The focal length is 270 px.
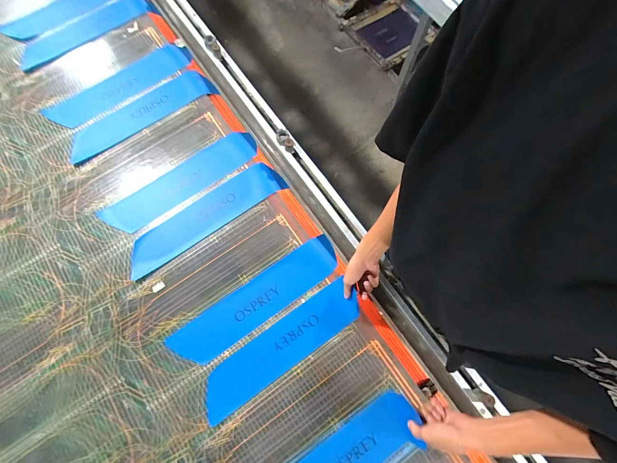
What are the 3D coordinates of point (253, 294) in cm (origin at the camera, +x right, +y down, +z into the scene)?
(-14.1, 15.9, 69.4)

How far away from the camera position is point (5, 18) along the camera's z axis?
969 mm

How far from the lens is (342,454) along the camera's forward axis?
23.70 inches

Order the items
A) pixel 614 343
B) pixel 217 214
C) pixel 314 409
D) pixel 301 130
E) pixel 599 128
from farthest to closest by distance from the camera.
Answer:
pixel 301 130 → pixel 217 214 → pixel 314 409 → pixel 614 343 → pixel 599 128

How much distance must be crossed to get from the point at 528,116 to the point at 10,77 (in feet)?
4.505

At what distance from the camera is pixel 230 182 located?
2.522 ft

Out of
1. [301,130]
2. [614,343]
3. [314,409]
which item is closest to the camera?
[614,343]

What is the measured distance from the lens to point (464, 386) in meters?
0.612

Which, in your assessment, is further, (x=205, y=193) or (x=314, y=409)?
(x=205, y=193)

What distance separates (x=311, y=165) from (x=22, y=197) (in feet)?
2.715

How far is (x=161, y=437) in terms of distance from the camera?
0.623 m

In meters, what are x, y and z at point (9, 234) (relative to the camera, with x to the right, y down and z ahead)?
(-0.823, 0.007, 0.750)

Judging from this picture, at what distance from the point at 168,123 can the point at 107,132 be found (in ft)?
0.608

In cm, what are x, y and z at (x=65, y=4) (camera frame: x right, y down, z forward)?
(-91.6, -85.9, 102.9)

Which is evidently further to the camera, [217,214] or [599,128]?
[217,214]

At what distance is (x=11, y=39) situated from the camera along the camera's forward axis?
35.96 inches

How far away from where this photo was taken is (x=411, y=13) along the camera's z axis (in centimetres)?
185.0

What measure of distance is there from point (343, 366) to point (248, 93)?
2.643 ft

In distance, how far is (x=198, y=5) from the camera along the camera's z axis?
1839 mm

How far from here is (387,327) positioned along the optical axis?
0.931 metres

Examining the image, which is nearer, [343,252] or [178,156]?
[343,252]

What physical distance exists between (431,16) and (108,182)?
1.468m

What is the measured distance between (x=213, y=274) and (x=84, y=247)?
1.201 ft
